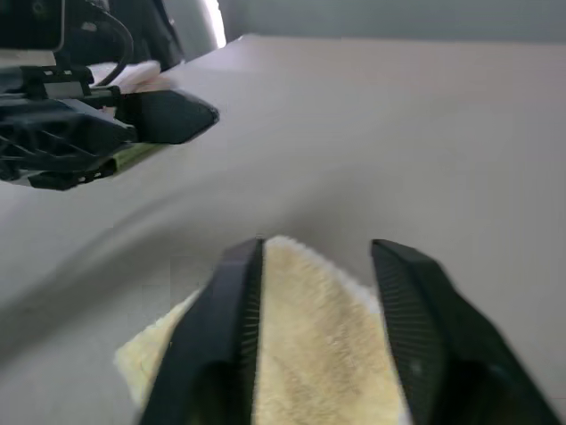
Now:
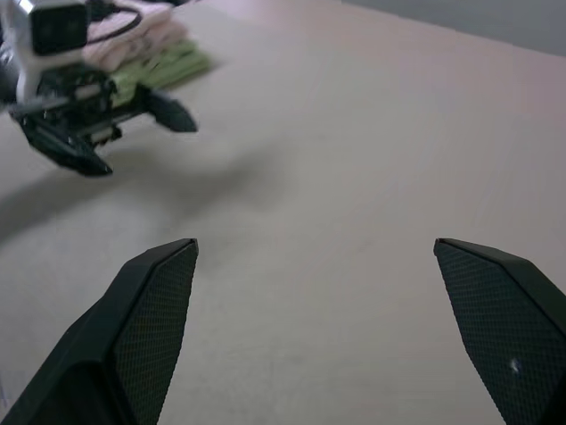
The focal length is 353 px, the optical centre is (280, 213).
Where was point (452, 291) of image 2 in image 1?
on the gripper
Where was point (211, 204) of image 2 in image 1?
hidden
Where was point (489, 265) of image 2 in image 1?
on the gripper
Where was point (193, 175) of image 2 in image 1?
[202, 238]
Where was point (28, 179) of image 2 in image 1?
[16, 269]
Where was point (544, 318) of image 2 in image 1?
on the gripper
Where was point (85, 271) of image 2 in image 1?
[77, 380]
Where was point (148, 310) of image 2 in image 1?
on the gripper
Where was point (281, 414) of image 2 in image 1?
out of view
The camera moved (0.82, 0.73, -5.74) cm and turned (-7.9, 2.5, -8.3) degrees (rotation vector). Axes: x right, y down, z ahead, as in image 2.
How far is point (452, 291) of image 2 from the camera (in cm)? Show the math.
In image 1: it moves with the camera, so can't triangulate
Depth by eye ≈ 9.3 cm
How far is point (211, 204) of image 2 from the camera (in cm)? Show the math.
In image 1: hidden, so can't triangulate
Depth by eye ≈ 31.9 cm
